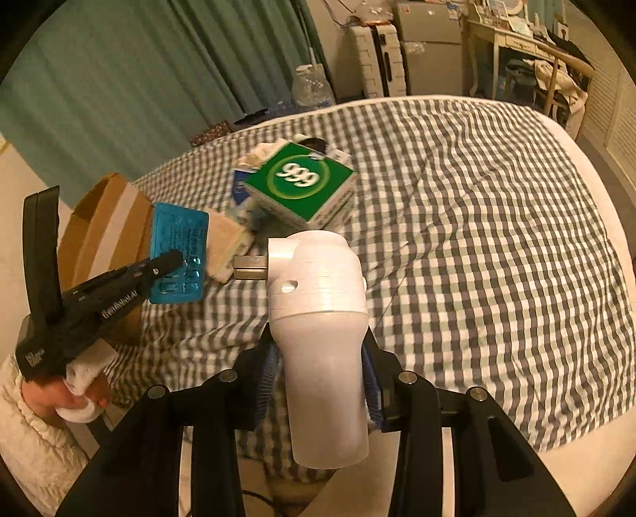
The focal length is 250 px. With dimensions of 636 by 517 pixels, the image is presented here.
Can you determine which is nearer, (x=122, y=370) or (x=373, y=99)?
(x=122, y=370)

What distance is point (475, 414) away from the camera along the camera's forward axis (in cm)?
5.4

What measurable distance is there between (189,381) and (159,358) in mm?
71

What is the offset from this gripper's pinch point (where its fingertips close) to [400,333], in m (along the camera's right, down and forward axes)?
(0.076, 0.026, 0.085)

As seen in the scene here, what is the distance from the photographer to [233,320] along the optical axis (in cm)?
27.0

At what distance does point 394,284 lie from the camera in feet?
0.78

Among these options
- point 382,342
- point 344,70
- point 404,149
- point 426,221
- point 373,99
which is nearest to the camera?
point 382,342

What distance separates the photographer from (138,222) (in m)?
0.33

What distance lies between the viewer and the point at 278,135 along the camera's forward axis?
1.299 ft

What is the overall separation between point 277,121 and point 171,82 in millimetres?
1411

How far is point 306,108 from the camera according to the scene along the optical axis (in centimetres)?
127.2

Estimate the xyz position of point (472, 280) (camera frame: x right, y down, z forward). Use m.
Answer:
(0.156, 0.015, 0.212)

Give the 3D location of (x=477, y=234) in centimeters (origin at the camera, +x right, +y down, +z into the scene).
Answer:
(17.6, -3.5, 22.7)

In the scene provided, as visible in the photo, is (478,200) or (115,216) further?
(115,216)

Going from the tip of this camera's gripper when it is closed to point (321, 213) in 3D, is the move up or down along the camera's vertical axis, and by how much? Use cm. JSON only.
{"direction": "up", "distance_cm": 8.4}

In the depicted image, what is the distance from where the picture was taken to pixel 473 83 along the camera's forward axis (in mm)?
1179

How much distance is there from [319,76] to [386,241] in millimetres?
1403

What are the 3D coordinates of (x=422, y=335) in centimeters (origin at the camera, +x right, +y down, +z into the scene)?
(9.7, 6.5, 20.7)

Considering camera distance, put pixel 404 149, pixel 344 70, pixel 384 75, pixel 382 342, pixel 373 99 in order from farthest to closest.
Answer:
1. pixel 344 70
2. pixel 384 75
3. pixel 373 99
4. pixel 404 149
5. pixel 382 342

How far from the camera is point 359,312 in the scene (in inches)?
4.00

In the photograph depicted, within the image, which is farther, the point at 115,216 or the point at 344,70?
the point at 344,70

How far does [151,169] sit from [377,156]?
1173 millimetres

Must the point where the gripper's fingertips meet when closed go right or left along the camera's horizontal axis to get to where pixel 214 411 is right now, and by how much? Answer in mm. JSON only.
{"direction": "left", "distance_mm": 32}

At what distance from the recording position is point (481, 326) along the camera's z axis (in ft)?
0.62

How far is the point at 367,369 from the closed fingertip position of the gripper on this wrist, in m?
0.04

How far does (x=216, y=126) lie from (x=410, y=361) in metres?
1.87

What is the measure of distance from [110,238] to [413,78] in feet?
5.49
